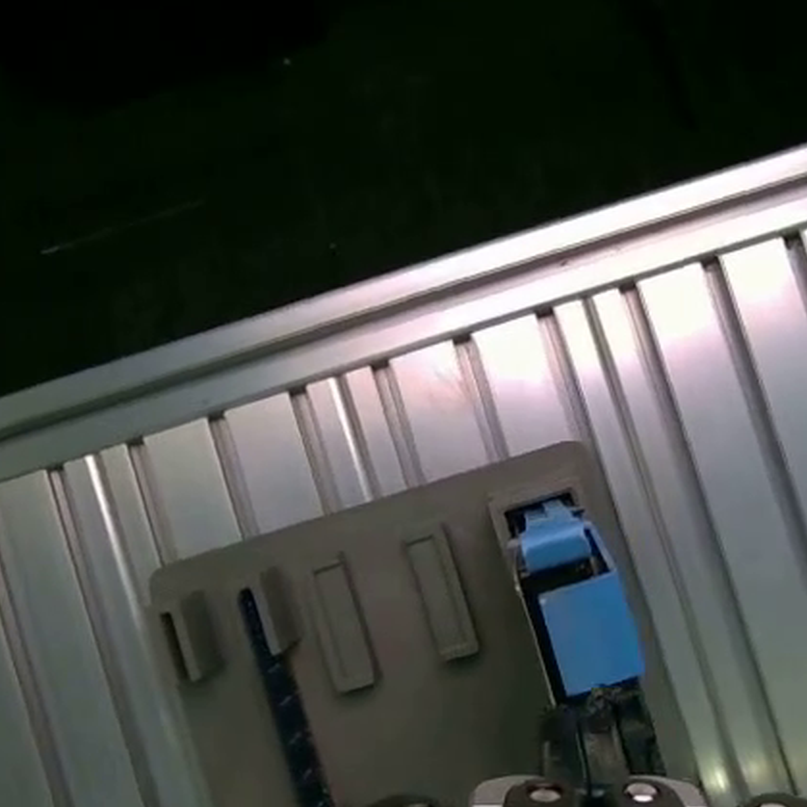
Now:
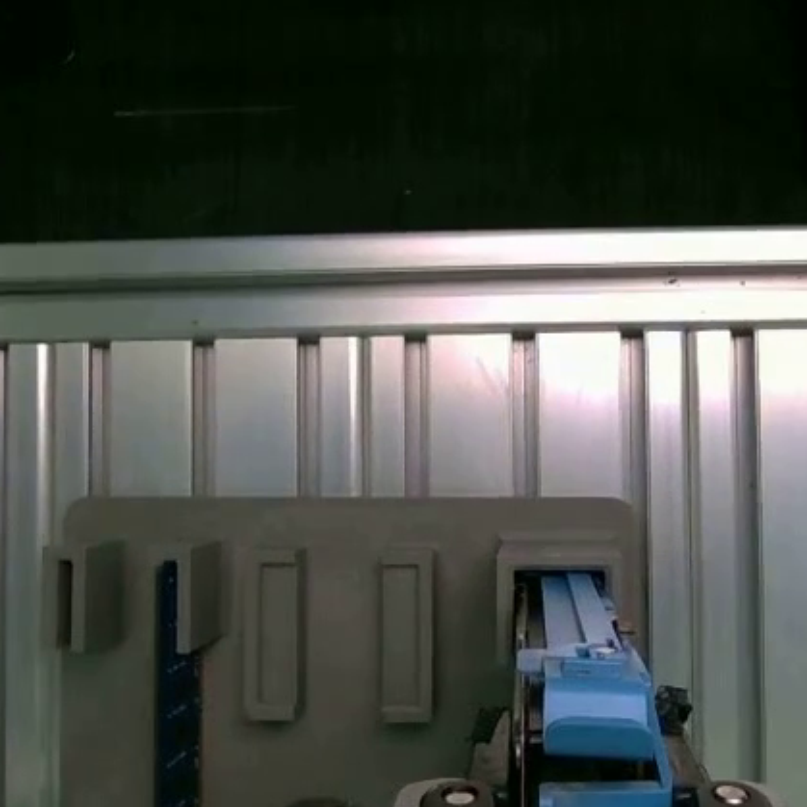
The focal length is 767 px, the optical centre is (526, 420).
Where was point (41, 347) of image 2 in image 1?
[88, 458]
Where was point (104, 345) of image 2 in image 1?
[138, 442]
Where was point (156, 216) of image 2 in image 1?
[110, 335]
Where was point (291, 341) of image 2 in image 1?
[284, 395]
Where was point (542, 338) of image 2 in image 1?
[476, 336]
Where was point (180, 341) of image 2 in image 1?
[197, 421]
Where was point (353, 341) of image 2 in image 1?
[332, 381]
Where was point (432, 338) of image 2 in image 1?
[392, 360]
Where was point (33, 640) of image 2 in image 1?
[152, 686]
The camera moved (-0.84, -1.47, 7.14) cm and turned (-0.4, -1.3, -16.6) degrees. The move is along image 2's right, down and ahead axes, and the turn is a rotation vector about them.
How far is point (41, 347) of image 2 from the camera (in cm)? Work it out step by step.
Same point in image 1: (88, 458)
Lens distortion: small
Without the rotation = (88, 458) rotated by (0.4, 1.3, 16.6) degrees = (119, 330)
Shift in x = 119 - 41 = 78 px
Pixels from centre = 119 - 526 = -407 px
Depth = (focal length * move right - pixels from centre * move ahead) / shift = (767 * (-0.84) - (-407) * 7.14) / 78 = (-644.28 - (-2905.98)) / 78 = 2261.7 / 78 = 29.0 cm
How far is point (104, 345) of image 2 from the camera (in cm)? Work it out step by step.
Same point in image 1: (138, 442)
Lens distortion: small
Without the rotation = (138, 442) rotated by (0.4, 1.3, 16.6) degrees = (170, 328)
Shift in x = 170 - 104 = 66 px
Pixels from centre = 170 - 526 = -356 px
Depth = (focal length * move right - pixels from centre * move ahead) / shift = (767 * (-0.84) - (-356) * 7.14) / 66 = (-644.28 - (-2541.84)) / 66 = 1897.56 / 66 = 28.8 cm
